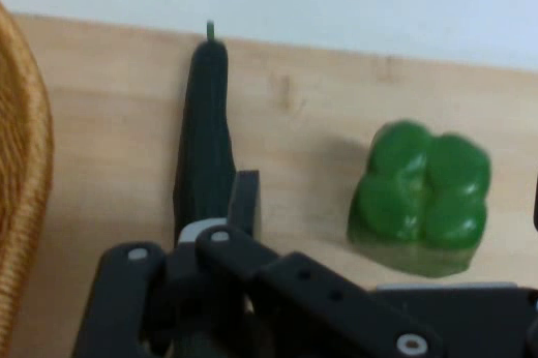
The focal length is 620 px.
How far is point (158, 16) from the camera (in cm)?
38.9
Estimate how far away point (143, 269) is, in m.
0.12
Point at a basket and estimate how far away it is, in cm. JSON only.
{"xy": [7, 136], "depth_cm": 32.1}
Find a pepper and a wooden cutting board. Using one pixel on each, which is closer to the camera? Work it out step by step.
Pepper: pixel (419, 208), depth ~ 27.4 cm
Wooden cutting board: pixel (308, 108), depth ~ 36.9 cm
Compare the depths: 27.4 < 36.9
Closer to the camera: pepper
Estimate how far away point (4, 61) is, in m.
0.30
